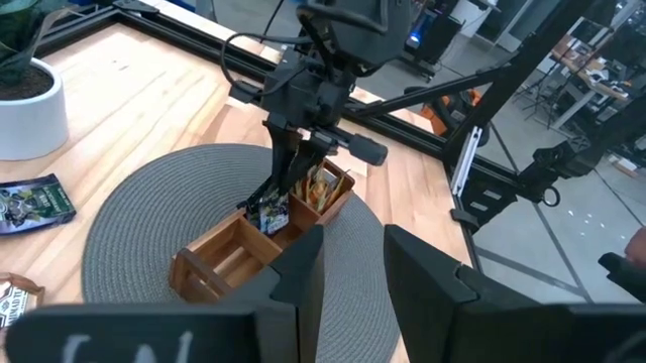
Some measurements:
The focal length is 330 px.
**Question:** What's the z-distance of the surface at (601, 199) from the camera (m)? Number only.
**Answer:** 3.485

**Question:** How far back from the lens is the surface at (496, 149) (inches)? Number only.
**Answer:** 129.5

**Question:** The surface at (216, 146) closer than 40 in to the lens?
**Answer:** yes

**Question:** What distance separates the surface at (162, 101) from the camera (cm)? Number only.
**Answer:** 50.9

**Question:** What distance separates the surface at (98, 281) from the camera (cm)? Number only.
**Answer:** 29.8

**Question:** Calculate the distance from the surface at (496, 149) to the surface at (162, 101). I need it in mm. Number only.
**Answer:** 3420

